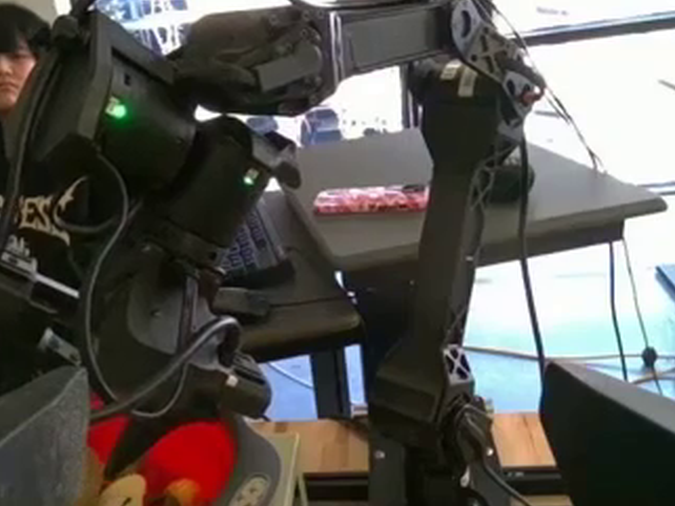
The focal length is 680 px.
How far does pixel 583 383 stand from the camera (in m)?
0.100

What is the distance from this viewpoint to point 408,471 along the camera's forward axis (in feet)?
2.060

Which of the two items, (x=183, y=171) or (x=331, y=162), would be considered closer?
(x=183, y=171)

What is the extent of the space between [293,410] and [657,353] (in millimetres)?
1301

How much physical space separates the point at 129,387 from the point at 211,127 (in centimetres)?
14.2

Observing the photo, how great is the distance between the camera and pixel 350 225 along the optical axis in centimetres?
96.0

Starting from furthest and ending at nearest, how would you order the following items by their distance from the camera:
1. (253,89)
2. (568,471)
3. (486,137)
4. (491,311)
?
(491,311), (486,137), (253,89), (568,471)

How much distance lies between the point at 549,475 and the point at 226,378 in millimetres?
417

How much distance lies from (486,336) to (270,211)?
1.583 meters

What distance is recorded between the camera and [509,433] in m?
0.739

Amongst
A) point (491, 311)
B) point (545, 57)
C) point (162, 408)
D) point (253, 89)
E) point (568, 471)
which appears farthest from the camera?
point (545, 57)

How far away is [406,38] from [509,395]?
6.372ft

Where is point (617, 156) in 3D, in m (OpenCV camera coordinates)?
(1.393, -0.485, 3.611)

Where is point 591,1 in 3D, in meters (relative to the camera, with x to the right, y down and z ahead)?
(1.201, -1.206, 3.427)

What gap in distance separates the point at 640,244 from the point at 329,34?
3131mm

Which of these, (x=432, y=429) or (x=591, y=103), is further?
(x=591, y=103)

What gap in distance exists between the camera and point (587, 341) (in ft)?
8.236

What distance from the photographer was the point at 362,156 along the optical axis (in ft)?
4.141

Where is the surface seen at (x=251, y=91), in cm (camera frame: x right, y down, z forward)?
(-4.3, -8.0, 33.6)

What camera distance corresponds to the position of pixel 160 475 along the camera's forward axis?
0.450 meters

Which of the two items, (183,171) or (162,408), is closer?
(183,171)

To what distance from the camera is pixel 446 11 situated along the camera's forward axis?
468 mm

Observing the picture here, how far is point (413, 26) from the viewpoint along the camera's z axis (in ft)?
1.471
